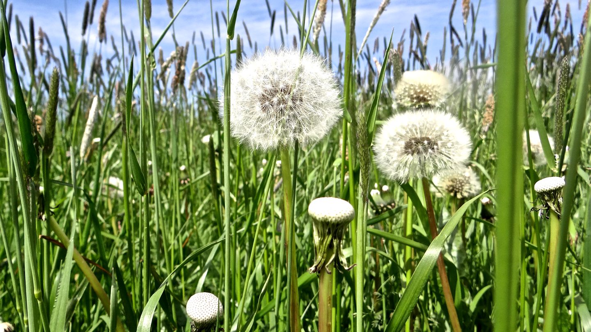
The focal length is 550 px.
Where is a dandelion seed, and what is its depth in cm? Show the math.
Pixel: (283, 100)
Edges: (220, 112), (337, 90)
Span in pixels = sqrt((337 - 220)^2 + (112 - 90)^2) = 119 px
Real span: about 5.0 cm
Depth = focal length * real span / span in pixels = 550 * 5.0 / 119 = 23.1 cm
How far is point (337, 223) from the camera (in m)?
0.181
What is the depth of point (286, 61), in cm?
23.9
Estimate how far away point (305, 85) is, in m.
0.227
